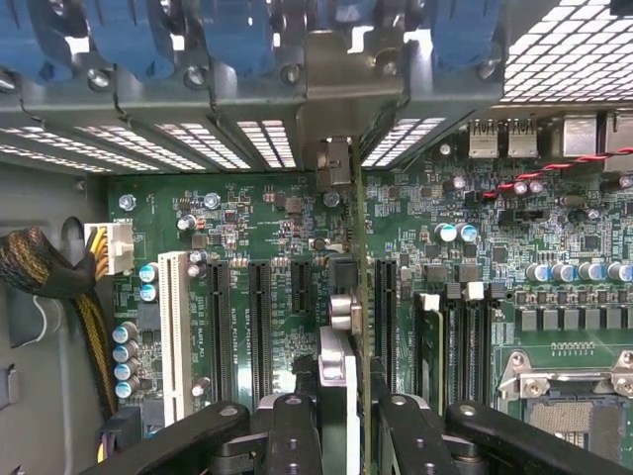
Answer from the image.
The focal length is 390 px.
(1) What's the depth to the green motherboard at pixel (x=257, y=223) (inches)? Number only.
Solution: 8
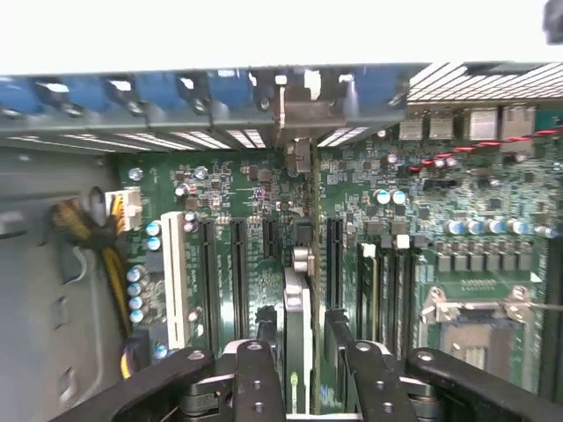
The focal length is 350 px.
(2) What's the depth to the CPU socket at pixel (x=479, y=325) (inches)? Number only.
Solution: 9
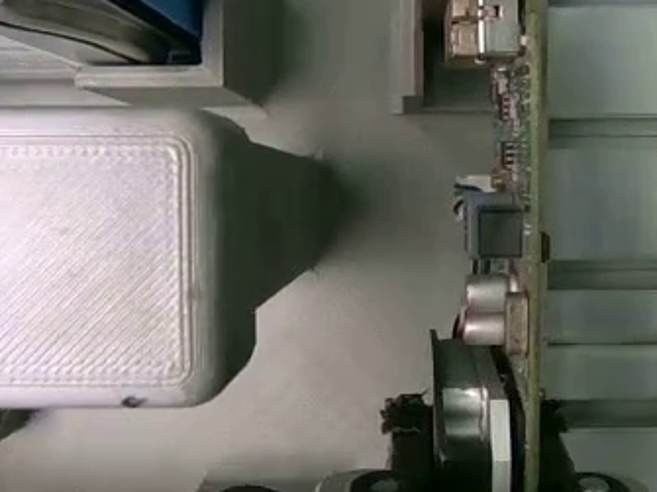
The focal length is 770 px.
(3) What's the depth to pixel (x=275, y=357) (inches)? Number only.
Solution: 9
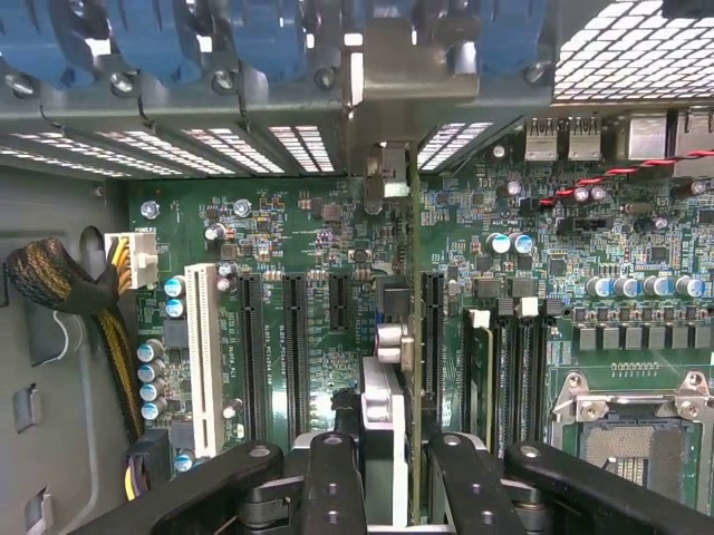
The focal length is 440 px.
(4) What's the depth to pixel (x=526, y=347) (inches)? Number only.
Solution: 8
